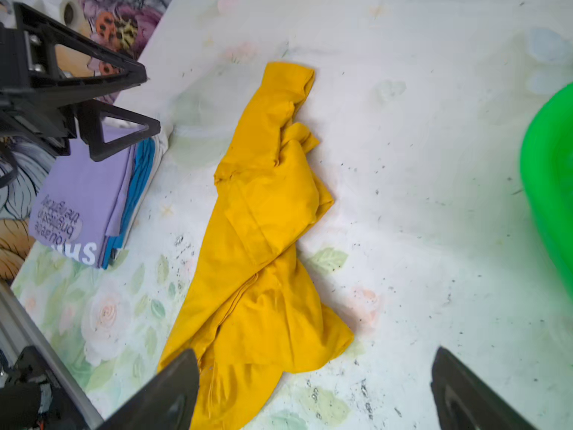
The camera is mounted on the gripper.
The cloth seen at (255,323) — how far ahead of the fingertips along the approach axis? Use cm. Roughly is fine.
14 cm.
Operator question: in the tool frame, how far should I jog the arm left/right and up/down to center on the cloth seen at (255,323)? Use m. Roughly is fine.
Left by 0.06 m; down by 0.13 m.
